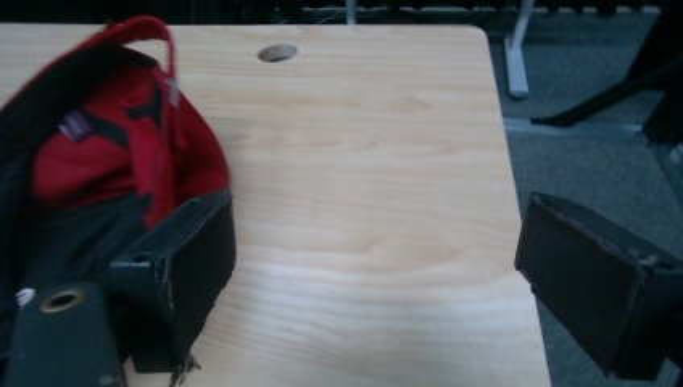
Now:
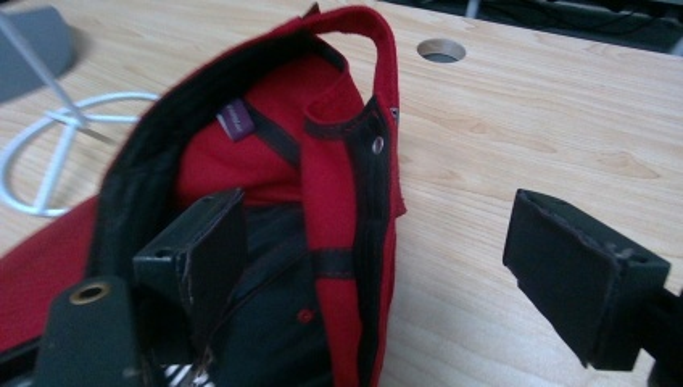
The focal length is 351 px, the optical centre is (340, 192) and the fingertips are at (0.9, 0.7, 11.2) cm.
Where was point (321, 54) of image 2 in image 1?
[137, 61]
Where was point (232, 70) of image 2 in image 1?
[58, 83]
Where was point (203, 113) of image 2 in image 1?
[43, 125]
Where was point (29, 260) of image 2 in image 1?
out of view
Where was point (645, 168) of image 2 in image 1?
[422, 103]
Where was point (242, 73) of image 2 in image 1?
[71, 86]
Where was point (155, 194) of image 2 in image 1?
[8, 195]
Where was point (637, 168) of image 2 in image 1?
[417, 104]
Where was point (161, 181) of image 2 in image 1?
[14, 185]
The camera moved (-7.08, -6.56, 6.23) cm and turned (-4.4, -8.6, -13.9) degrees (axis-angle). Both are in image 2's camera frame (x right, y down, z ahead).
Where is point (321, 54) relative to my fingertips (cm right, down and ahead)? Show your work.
In image 1: (137, 61)
Lens distortion: small
With the camera's turn undone = (137, 61) rotated by (4.4, 8.6, 13.9) degrees = (234, 1)
Disparity in x = 234 − 321 = -87 px
Pixels from centre = 234 − 340 = -106 px
Depth = (focal length × move right − pixels from centre × move ahead) ÷ disparity = (351 × (-7.08) − (-106) × 6.23) ÷ (-87) = (-2485.08 − (-660.38)) ÷ (-87) = -1824.7 ÷ (-87) = 21.0 cm
Right of the camera = (x − centre x) × depth ÷ focal length = (321 − 340) × 21.0 ÷ 351 = -1.1 cm
Down from the camera = (y − centre y) × depth ÷ focal length = (54 − 192) × 21.0 ÷ 351 = -8.3 cm
Offset = (right, down, depth) − fingertips = (-1.1, -8.3, 21.0) − (0.9, 0.7, 11.2) = (-2.0, -9.0, 9.8) cm
Between the fingers? no
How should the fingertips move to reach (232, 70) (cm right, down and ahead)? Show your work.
In image 1: (58, 83)
Lens distortion: small
With the camera's turn undone = (58, 83) rotated by (4.4, 8.6, 13.9) degrees = (162, 10)
Disparity in x = 162 − 232 = -70 px
Pixels from centre = 162 − 340 = -178 px
Depth = (focal length × move right − pixels from centre × move ahead) ÷ disparity = (351 × (-7.08) − (-178) × 6.23) ÷ (-70) = (-2485.08 − (-1108.94)) ÷ (-70) = -1376.14 ÷ (-70) = 19.7 cm
Right of the camera = (x − centre x) × depth ÷ focal length = (232 − 340) × 19.7 ÷ 351 = -6.1 cm
Down from the camera = (y − centre y) × depth ÷ focal length = (70 − 192) × 19.7 ÷ 351 = -6.8 cm
Offset = (right, down, depth) − fingertips = (-6.1, -6.8, 19.7) − (0.9, 0.7, 11.2) = (-7.0, -7.5, 8.5) cm
Between the fingers? no
